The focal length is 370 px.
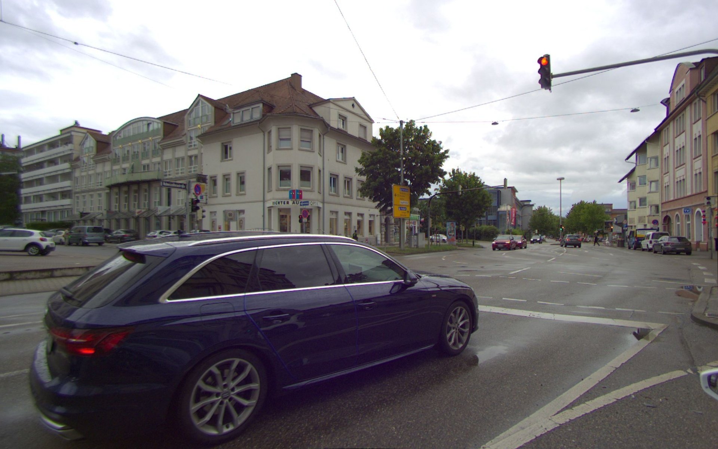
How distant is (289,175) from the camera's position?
104ft

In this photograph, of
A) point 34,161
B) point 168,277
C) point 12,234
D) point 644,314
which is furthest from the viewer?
point 34,161

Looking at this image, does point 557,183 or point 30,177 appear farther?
point 30,177

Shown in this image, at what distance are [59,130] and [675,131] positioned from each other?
93.2 metres

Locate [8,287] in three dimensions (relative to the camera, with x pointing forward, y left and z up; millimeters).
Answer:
(10368, 9950, -1641)

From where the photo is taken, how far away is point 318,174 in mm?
34478

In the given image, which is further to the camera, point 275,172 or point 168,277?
point 275,172

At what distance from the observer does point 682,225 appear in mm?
38524

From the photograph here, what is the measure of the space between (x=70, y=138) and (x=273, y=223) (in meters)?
47.9

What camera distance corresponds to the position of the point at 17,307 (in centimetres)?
753

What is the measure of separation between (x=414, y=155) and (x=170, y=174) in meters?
30.1

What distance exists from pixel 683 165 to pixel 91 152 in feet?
245

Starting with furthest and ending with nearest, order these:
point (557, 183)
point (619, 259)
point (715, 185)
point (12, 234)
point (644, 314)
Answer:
point (557, 183)
point (715, 185)
point (12, 234)
point (619, 259)
point (644, 314)

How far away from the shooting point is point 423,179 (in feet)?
103

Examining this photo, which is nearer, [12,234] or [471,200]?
[12,234]

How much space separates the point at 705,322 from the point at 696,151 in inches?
1526

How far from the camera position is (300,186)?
1266 inches

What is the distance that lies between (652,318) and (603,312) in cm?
72

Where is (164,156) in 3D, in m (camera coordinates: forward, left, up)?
(44.21, 23.63, 8.18)

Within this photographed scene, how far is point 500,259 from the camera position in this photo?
17955mm

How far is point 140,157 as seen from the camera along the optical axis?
154ft

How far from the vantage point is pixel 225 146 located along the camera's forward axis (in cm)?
3692

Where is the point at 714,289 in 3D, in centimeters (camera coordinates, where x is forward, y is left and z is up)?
(902, -864, -147)
